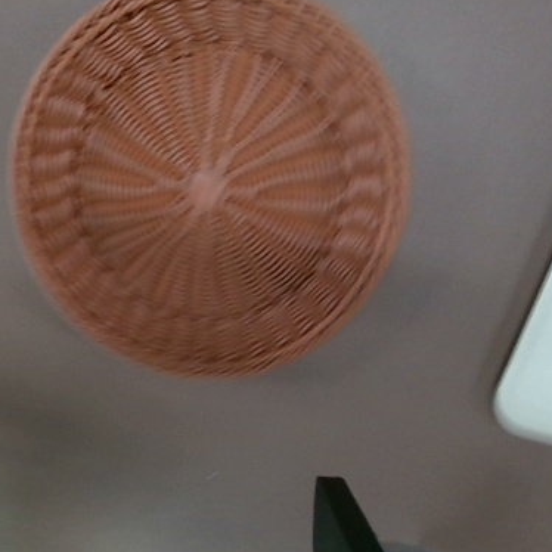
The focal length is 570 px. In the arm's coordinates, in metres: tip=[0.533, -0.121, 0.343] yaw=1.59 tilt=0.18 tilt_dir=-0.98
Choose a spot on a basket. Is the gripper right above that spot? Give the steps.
Basket: at (210, 160)
Spot straight below the gripper: (234, 263)
Error right in the picture ≈ -0.019 m
Error up in the picture ≈ 0.082 m
Picture right, in the arm's axes = (cos(yaw), sin(yaw)) = (cos(1.59), sin(1.59)) = (-0.019, 1.000)
Picture up, in the arm's axes = (-sin(yaw), cos(yaw)) = (-1.000, -0.019)
Move = error right * picture right + error up * picture up = -0.019 * (-0.019, 1.000) + 0.082 * (-1.000, -0.019) = (-0.082, -0.021) m
Goal = tip + move = (0.533, -0.121) + (-0.082, -0.021) = (0.451, -0.142) m
Length of the move = sqrt((-0.082)^2 + (-0.021)^2) = 0.085 m
Lined up (within 0.02 m)? 0.085 >= 0.02, so no
